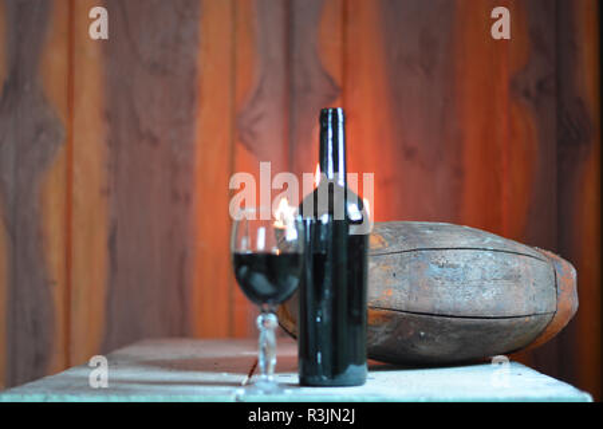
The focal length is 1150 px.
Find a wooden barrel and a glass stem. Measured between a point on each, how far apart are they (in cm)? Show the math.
Wooden barrel: pixel (458, 294), depth ≈ 137.4 cm
Glass stem: pixel (267, 345), depth ≈ 121.5 cm
Gap across the image ≈ 22.8 cm
Depth gap = 137.4 - 121.5 = 15.9 cm
Straight-line distance = sqrt(gap across the image^2 + depth gap^2) = sqrt(22.8^2 + 15.9^2) = 27.8 cm
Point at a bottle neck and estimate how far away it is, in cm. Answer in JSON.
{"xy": [332, 145], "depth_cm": 126.8}
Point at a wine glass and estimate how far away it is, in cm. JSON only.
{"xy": [267, 275], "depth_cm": 120.9}
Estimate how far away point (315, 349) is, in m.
1.249
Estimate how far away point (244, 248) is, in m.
1.221
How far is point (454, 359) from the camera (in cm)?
141.8
